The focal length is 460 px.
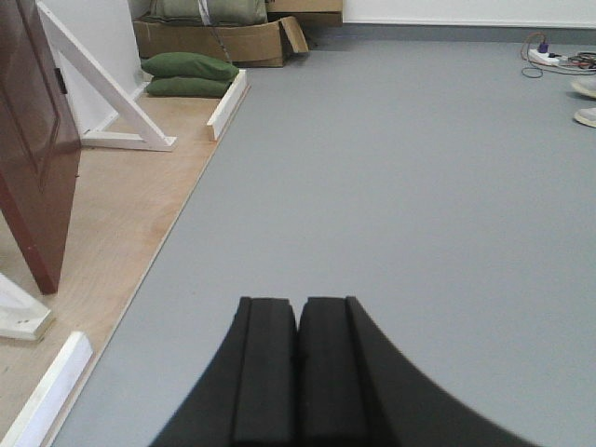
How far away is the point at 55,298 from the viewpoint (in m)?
1.300

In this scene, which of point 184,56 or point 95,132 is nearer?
point 95,132

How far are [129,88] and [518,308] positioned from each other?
2.034 meters

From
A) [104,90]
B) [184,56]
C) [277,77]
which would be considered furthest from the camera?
[277,77]

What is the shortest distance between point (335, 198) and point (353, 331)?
1570 millimetres

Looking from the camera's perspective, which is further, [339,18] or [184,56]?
[339,18]

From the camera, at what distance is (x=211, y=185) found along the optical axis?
176.9 cm

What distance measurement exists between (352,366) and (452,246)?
1.441 m

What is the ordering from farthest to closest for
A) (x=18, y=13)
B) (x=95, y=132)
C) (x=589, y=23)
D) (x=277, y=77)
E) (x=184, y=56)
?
(x=589, y=23)
(x=277, y=77)
(x=184, y=56)
(x=95, y=132)
(x=18, y=13)

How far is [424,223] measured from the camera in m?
1.561

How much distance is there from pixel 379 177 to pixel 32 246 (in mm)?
1191

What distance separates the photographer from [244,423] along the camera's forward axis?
0.092m

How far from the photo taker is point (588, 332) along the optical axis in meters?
1.194

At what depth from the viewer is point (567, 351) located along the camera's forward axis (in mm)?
1152

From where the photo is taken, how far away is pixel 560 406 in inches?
40.79

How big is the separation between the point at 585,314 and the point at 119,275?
130.4cm

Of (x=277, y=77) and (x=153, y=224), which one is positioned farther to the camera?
(x=277, y=77)

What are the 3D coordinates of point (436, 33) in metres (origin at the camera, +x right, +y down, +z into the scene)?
(0.923, -1.162, 3.072)

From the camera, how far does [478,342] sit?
1.178 metres

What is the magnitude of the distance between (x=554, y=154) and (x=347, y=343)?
209.0cm

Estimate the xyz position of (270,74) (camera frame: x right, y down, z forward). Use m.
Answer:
(-0.153, -0.785, 2.679)

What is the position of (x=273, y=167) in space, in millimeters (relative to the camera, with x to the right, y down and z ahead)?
(-96, -171, 1867)

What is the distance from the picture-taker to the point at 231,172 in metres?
1.840
